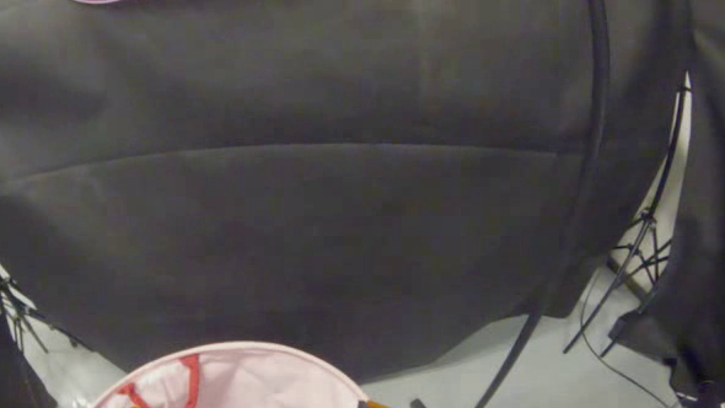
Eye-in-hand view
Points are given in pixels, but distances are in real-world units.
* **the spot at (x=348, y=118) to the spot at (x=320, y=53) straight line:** 11 centimetres
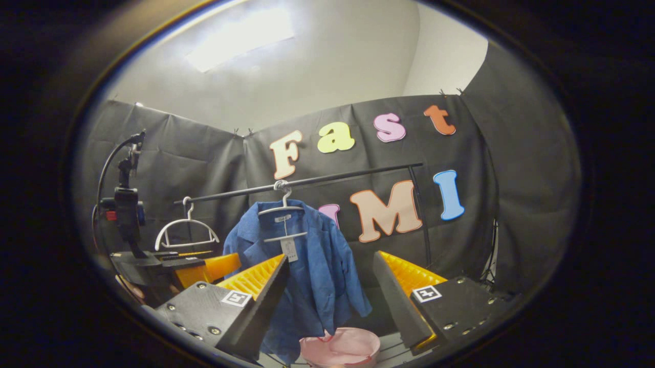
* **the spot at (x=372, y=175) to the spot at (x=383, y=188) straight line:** 10 centimetres
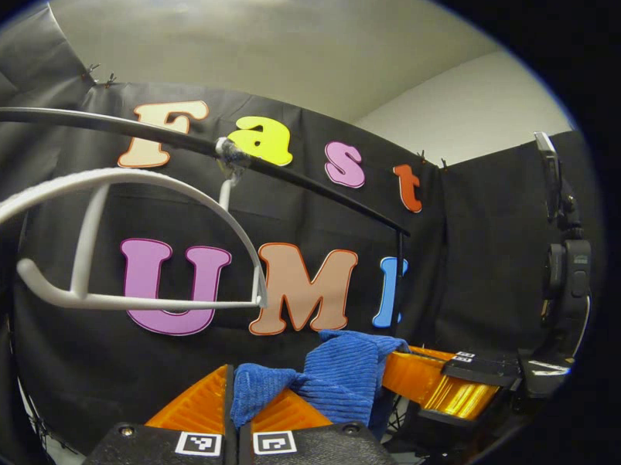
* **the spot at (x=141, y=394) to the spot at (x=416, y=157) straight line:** 154 centimetres
